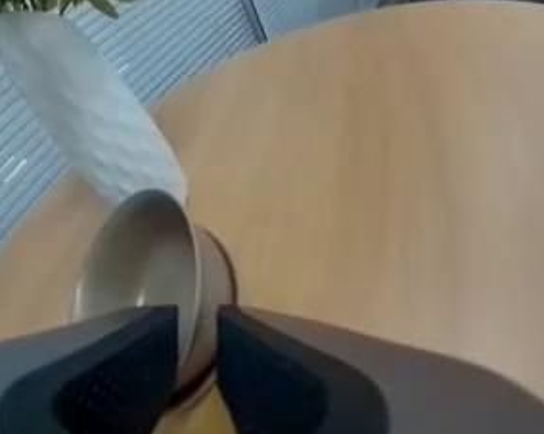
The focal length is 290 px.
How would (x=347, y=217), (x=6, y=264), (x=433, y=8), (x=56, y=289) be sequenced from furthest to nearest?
(x=433, y=8)
(x=6, y=264)
(x=56, y=289)
(x=347, y=217)

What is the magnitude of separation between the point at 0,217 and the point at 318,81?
0.58 meters

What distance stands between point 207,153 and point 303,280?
0.557ft

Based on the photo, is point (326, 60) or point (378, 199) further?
point (326, 60)

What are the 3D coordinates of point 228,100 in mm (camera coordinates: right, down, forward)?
(-50, -148, 346)

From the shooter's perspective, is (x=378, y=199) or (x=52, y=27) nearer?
(x=52, y=27)

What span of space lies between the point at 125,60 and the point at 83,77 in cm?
48.6

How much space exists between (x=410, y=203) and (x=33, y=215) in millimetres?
459

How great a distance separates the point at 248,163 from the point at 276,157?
0.091 ft

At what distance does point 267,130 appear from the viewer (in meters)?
0.29

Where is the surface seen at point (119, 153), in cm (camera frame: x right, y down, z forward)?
(-10.4, -4.2, 17.7)

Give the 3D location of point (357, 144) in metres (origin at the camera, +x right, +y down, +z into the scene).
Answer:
(0.073, -0.059, 0.244)

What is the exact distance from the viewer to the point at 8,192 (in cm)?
38.6

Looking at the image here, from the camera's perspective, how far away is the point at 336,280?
186 mm

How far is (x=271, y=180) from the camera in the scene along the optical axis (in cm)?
24.6

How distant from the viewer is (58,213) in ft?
1.03

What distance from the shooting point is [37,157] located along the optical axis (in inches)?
16.36

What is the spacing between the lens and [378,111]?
0.844 feet

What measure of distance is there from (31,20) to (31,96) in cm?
5.0

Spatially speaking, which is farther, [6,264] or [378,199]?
[6,264]

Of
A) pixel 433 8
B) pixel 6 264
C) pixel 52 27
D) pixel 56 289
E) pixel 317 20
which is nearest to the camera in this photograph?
pixel 52 27

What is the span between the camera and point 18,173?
0.39 metres

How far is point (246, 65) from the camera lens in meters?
0.39
